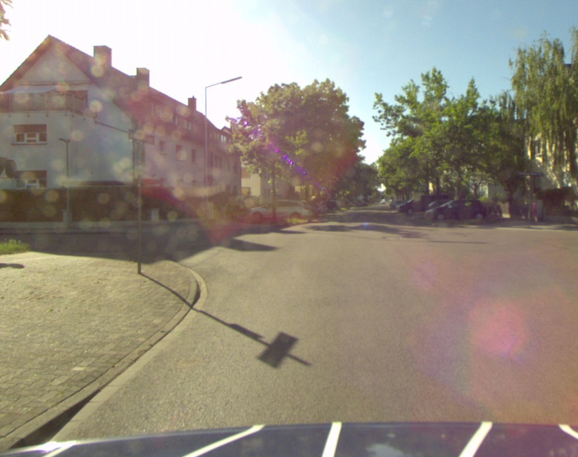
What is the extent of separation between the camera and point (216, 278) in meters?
9.76

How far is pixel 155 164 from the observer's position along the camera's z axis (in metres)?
32.8

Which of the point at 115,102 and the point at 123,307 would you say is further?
the point at 115,102

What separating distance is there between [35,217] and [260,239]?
1447 cm

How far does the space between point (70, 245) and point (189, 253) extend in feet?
20.0

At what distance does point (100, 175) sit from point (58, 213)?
6231mm

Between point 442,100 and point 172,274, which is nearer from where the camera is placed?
point 172,274

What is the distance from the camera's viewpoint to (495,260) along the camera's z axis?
11142 mm

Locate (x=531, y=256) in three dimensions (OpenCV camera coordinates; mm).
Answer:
(6636, 769, 11394)

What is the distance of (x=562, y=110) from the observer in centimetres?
1936

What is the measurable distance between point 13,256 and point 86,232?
27.5 feet

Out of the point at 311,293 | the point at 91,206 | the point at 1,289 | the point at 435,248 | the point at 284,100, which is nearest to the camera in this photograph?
the point at 311,293

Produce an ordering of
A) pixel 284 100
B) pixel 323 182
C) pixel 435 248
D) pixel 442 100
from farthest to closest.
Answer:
pixel 323 182
pixel 284 100
pixel 442 100
pixel 435 248

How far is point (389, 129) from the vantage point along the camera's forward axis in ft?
117

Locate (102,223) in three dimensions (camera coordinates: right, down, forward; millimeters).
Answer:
(-9543, -373, 24638)

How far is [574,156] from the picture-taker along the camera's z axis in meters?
20.7

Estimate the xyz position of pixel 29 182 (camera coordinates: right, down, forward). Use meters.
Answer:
(-16.67, -3.12, 31.17)

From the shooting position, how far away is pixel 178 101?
47747 mm

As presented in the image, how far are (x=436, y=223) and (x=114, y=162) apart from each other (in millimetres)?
21089

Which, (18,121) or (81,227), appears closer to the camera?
(81,227)

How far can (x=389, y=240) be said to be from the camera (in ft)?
54.3

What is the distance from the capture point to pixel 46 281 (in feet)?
30.6

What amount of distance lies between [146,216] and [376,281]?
62.1 feet
